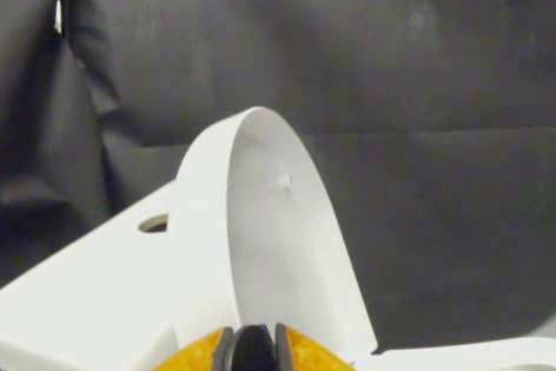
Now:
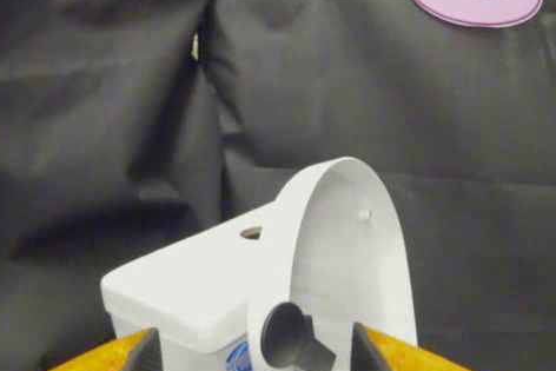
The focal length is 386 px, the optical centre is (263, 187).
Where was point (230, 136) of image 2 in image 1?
[106, 115]
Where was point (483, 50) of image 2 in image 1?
out of view
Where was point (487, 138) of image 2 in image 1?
[392, 89]
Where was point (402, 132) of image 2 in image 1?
[298, 90]
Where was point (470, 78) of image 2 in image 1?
[368, 28]
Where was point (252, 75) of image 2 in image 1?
[126, 43]
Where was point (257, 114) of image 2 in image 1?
[135, 87]
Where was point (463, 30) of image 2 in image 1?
out of view
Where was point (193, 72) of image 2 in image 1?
[57, 47]
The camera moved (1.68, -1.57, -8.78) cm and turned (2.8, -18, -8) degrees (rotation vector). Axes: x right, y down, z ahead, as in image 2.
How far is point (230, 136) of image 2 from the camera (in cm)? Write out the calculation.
Same point in image 1: (106, 115)
Lens distortion: too large to triangulate
Estimated depth ≈ 70.8 cm
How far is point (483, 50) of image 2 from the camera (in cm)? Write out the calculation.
Same point in image 1: out of view, so can't triangulate
Estimated depth ≈ 55.6 cm
